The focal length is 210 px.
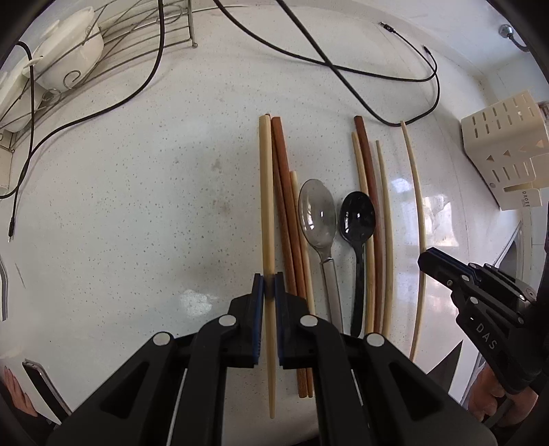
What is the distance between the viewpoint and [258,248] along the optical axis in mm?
152

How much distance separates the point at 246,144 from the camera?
15.3cm

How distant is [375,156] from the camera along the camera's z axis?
0.172 metres

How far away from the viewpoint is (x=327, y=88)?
16.7cm

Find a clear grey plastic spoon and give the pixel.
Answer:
[317, 219]

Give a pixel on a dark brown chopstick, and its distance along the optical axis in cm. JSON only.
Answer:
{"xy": [372, 180], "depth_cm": 16.5}

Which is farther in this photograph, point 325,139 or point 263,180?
point 325,139

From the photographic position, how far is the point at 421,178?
0.599 ft

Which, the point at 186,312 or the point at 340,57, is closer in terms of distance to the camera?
the point at 186,312

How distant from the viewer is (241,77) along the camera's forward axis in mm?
153

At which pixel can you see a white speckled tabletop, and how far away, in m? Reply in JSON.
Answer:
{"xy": [120, 205], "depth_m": 0.134}

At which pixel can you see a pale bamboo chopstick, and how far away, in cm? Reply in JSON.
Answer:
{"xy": [266, 191], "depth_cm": 12.6}

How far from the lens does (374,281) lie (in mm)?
163

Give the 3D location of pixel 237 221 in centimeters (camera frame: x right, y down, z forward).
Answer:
(-2.4, -0.7, 15.0)

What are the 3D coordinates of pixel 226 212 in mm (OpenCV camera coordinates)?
(-32, -13, 149)

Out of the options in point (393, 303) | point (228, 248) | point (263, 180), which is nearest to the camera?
point (263, 180)

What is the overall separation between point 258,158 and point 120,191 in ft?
0.376

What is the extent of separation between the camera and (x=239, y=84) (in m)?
0.153

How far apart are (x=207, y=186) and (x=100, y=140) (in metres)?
0.119

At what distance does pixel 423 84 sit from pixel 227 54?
0.284m

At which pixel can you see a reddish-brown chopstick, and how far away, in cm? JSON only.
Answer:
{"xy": [282, 205], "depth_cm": 15.2}

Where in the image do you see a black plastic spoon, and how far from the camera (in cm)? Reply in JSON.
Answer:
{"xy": [358, 219], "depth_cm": 15.3}

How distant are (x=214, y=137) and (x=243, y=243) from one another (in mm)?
85
